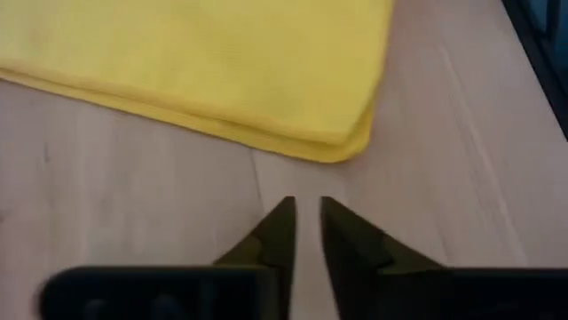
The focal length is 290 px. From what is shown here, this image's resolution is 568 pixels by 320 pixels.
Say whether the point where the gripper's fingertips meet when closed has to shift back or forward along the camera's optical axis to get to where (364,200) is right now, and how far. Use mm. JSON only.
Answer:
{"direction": "forward", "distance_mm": 56}

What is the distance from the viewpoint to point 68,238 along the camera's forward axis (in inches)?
5.71

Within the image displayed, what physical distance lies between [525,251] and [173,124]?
0.725 ft

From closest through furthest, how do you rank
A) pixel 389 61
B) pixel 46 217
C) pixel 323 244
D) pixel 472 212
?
pixel 323 244 → pixel 46 217 → pixel 472 212 → pixel 389 61

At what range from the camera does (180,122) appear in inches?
6.55

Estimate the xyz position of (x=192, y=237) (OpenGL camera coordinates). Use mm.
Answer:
(-50, -39, -151)

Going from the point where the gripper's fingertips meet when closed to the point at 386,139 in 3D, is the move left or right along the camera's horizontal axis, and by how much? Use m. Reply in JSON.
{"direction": "right", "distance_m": 0.052}

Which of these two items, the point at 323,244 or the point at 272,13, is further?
the point at 272,13

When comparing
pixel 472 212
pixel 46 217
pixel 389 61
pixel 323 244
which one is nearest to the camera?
pixel 323 244

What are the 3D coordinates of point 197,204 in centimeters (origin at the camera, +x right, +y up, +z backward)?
(-4.8, -2.2, -15.6)

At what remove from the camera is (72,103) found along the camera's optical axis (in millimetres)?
164

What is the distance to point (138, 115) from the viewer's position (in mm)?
166

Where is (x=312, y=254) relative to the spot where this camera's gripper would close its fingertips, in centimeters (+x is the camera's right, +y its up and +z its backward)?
(0.4, -3.0, -4.5)

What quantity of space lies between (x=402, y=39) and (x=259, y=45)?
0.325ft

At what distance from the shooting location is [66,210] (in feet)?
0.487

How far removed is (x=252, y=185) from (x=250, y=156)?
1.7 cm

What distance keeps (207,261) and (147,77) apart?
113 mm

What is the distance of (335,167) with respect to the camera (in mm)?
169

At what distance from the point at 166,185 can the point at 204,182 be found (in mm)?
21

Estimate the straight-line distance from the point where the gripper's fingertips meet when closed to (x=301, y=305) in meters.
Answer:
0.066

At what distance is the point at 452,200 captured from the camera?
0.564ft

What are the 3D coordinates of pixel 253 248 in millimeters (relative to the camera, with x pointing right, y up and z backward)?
(-7, -19, -65)

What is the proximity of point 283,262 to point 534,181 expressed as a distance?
0.645 feet

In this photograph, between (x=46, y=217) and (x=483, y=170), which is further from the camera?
(x=483, y=170)

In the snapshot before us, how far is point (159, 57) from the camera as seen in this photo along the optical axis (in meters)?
0.176

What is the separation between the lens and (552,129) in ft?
0.623
